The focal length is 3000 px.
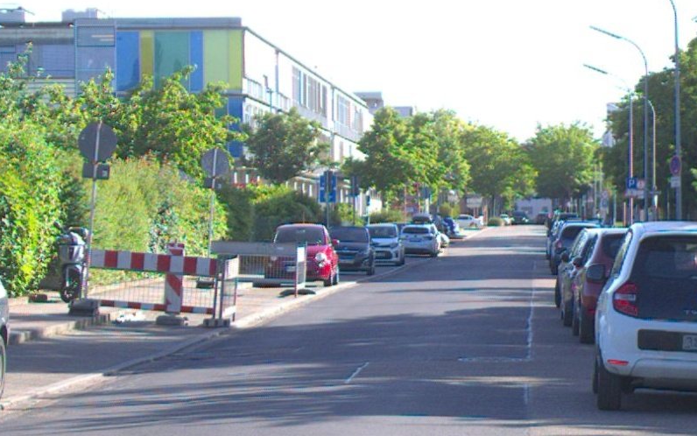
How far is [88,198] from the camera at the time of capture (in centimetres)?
5689

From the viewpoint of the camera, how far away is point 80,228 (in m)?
52.4

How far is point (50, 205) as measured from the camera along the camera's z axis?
4935 centimetres

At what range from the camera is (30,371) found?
3164 cm

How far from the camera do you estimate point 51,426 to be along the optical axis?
23.3 metres

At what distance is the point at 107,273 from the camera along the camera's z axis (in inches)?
2007

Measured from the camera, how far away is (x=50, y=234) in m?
49.6
